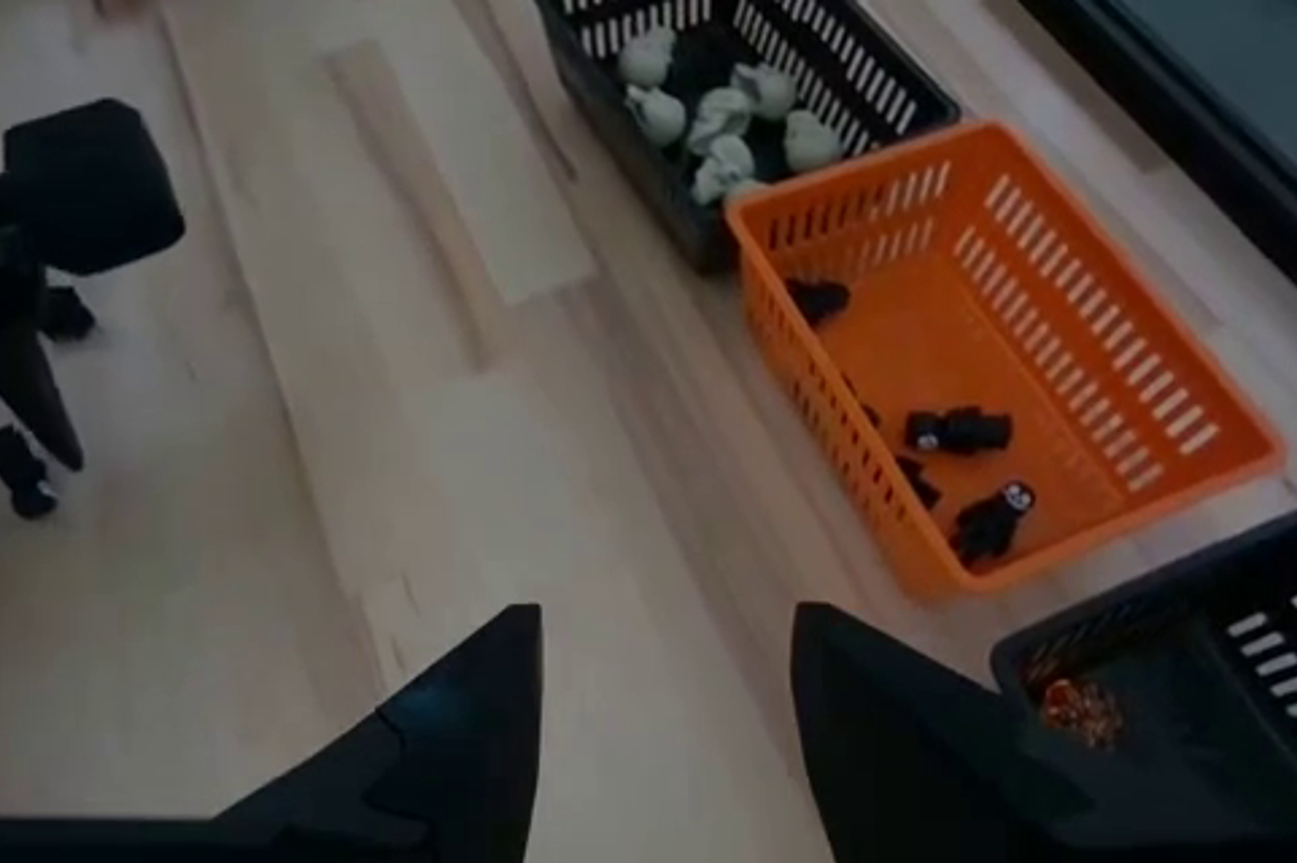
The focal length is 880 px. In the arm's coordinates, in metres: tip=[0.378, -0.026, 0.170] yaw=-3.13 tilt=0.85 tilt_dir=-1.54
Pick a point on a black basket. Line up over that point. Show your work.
Black basket: at (869, 90)
Where the gripper would land: (630, 827)
Offset right in the picture: about 0.102 m
Offset up in the picture: about 0.273 m
Picture right, in the arm's axes = (cos(yaw), sin(yaw)) = (cos(-3.13), sin(-3.13)) = (-1.000, -0.012)
Picture up, in the arm's axes = (-sin(yaw), cos(yaw)) = (0.012, -1.000)
Move = offset right * picture right + offset up * picture up = 0.102 * (-1.000, -0.012) + 0.273 * (0.012, -1.000) = (-0.099, -0.274) m
Target = tip + move = (0.378, -0.026) + (-0.099, -0.274) = (0.279, -0.300) m
Distance to move = sqrt((-0.099)^2 + (-0.274)^2) = 0.291 m
Lined up before the move (within 0.02 m)? 0.291 >= 0.02, so no
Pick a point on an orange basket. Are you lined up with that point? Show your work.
Orange basket: at (1007, 319)
Where the gripper would land: (630, 827)
Offset right in the picture: about 0.148 m
Offset up in the picture: about 0.179 m
Picture right, in the arm's axes = (cos(yaw), sin(yaw)) = (cos(-3.13), sin(-3.13)) = (-1.000, -0.012)
Picture up, in the arm's axes = (-sin(yaw), cos(yaw)) = (0.012, -1.000)
Move = offset right * picture right + offset up * picture up = 0.148 * (-1.000, -0.012) + 0.179 * (0.012, -1.000) = (-0.146, -0.181) m
Target = tip + move = (0.378, -0.026) + (-0.146, -0.181) = (0.232, -0.207) m
Distance to move = sqrt((-0.146)^2 + (-0.181)^2) = 0.233 m
Lined up (within 0.02 m)? 0.233 >= 0.02, so no
